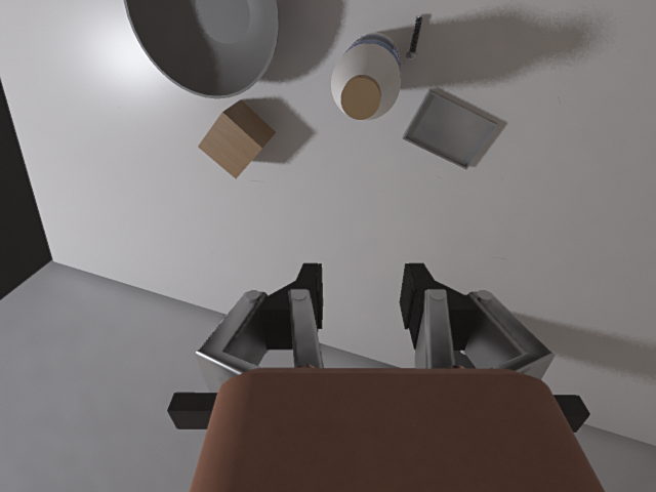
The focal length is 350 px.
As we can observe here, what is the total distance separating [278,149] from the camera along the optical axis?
47.5cm

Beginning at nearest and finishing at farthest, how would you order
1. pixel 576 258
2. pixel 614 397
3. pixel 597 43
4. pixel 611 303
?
1. pixel 597 43
2. pixel 576 258
3. pixel 611 303
4. pixel 614 397

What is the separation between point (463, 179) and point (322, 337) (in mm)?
399

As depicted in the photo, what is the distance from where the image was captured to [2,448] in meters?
0.454

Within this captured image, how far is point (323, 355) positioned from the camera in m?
0.690

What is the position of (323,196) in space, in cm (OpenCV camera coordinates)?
(-0.7, -7.2, 50.6)

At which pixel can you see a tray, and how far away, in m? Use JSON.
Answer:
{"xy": [449, 129], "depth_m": 0.423}

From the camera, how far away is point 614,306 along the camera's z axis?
1.764 feet

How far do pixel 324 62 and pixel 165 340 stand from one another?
1.725 ft

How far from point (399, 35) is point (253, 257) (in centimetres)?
38.6

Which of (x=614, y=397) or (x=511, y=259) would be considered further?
(x=614, y=397)

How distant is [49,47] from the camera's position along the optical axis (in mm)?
445

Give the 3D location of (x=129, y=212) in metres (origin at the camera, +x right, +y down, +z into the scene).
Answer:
(-0.328, -0.055, 0.582)

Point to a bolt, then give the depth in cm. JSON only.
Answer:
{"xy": [414, 39], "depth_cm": 37.0}

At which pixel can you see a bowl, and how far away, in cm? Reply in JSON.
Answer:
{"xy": [207, 41], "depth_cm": 40.6}

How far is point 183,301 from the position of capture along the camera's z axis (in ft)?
2.302

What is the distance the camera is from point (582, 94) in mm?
383

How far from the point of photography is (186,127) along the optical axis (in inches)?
18.83

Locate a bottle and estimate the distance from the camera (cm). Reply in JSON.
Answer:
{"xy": [363, 86], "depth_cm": 25.9}

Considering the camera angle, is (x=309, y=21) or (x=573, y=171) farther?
(x=573, y=171)

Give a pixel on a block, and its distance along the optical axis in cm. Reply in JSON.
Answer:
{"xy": [236, 138], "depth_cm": 41.4}

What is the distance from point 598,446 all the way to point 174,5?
1.009m
